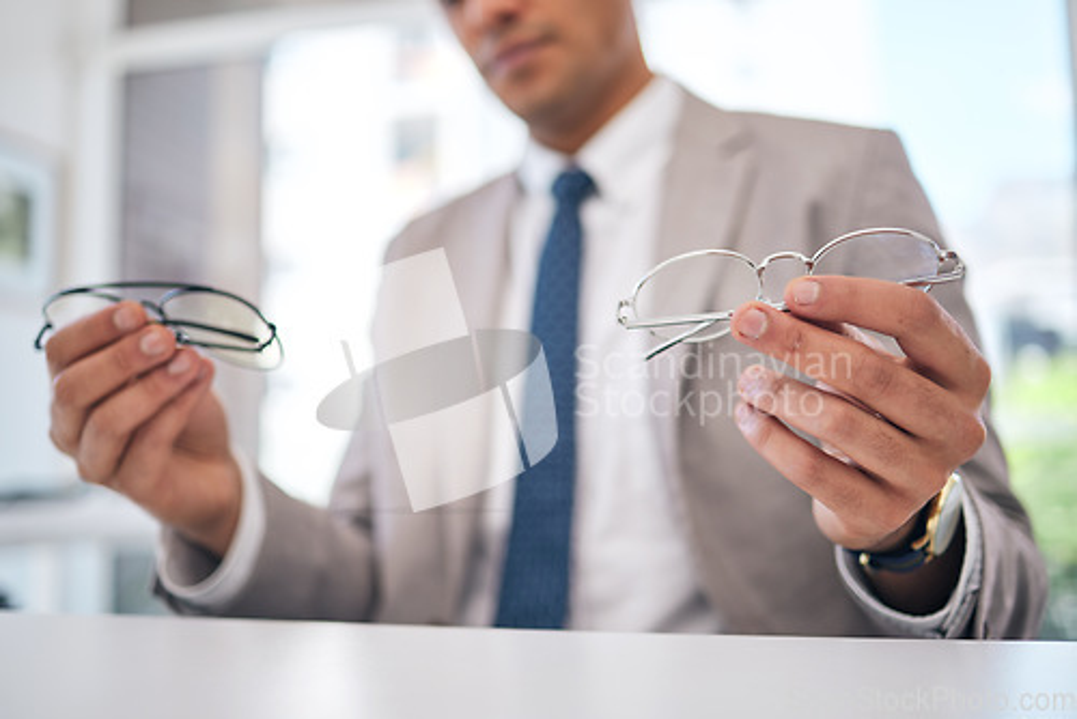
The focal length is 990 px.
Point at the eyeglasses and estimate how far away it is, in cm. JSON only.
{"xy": [737, 280], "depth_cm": 42.0}
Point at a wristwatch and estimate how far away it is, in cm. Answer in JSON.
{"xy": [925, 532], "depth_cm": 43.8}
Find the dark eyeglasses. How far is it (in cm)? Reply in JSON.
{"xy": [182, 317], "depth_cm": 50.8}
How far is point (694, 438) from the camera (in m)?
0.48
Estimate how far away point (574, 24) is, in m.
0.58
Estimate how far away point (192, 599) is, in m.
0.59
